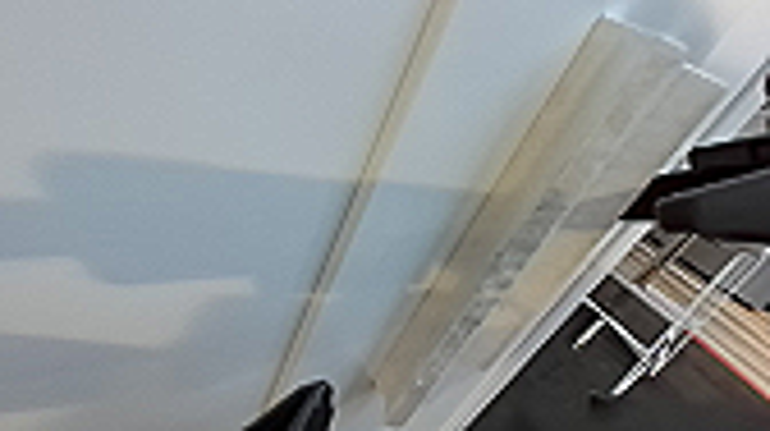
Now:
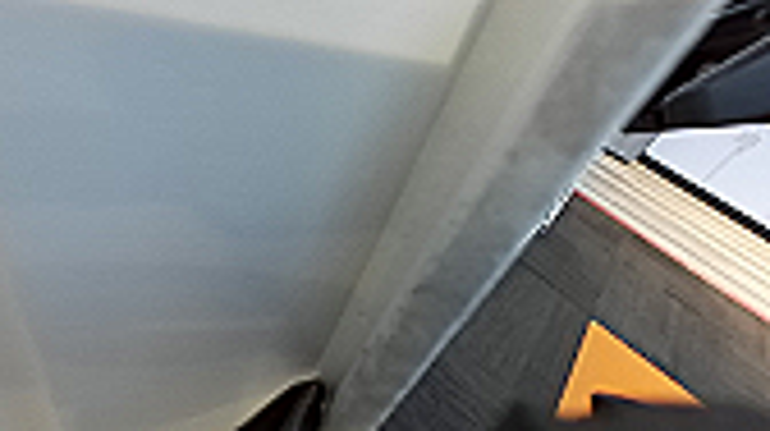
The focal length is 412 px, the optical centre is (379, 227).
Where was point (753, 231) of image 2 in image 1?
out of view
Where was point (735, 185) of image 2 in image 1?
out of view
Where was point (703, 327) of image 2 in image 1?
out of view
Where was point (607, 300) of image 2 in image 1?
out of view
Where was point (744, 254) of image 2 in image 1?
out of view
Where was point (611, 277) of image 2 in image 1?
out of view
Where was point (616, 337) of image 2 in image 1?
out of view
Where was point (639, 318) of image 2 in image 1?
out of view
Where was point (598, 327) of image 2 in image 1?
out of view
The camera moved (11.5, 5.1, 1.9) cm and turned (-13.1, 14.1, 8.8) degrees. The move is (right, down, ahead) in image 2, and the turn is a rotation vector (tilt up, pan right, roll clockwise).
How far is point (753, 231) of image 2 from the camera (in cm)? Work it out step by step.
In image 1: out of view, so can't triangulate
Estimated depth ≈ 222.4 cm
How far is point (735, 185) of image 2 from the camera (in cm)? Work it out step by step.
In image 1: out of view, so can't triangulate
Estimated depth ≈ 225.0 cm
